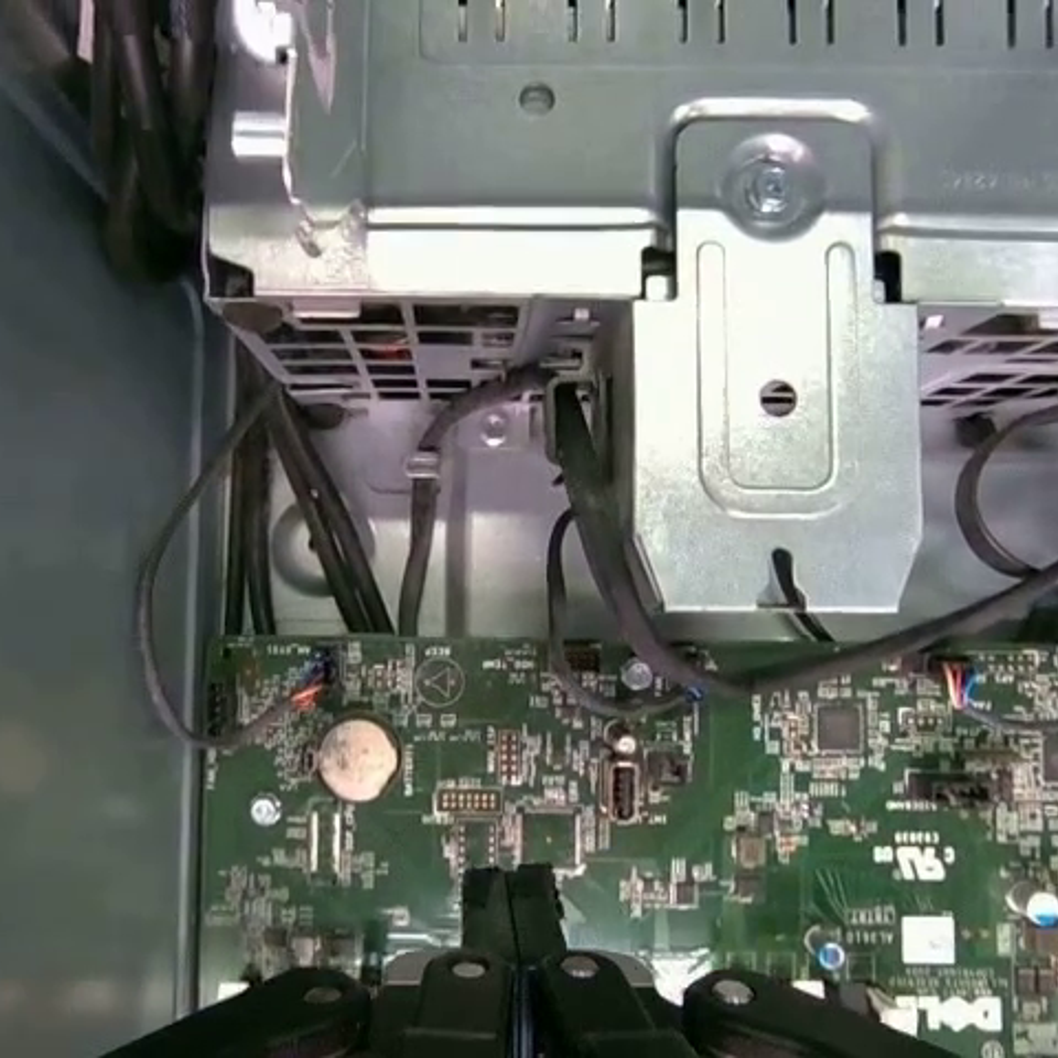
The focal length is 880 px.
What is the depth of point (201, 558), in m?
0.23
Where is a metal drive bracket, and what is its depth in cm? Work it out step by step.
Location: (774, 397)
Edges: (633, 354), (915, 354)
Size in the image = 915 - 633 = 282 px
Real size ≈ 4.8 cm
Distance from the camera = focal length × real size / size in the image = 880 × 4.8 / 282 = 15.0 cm
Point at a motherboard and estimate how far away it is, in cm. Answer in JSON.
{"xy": [838, 832], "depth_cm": 22.2}
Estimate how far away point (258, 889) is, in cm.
22.3
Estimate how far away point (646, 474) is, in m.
0.15
